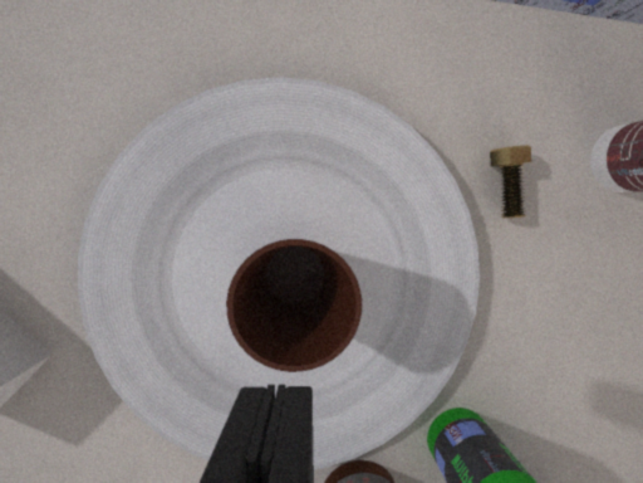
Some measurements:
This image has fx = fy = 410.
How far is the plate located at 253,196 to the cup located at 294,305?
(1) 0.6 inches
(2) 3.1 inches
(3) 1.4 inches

2

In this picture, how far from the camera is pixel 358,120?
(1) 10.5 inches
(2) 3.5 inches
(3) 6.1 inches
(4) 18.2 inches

1

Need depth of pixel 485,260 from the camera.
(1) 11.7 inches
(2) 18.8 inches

1

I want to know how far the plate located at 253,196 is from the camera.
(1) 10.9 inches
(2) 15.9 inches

1

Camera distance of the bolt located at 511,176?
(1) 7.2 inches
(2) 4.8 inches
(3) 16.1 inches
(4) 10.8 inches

4

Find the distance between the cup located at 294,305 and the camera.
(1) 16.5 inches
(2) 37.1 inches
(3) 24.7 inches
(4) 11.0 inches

4

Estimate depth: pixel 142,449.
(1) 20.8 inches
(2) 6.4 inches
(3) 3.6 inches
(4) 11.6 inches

4

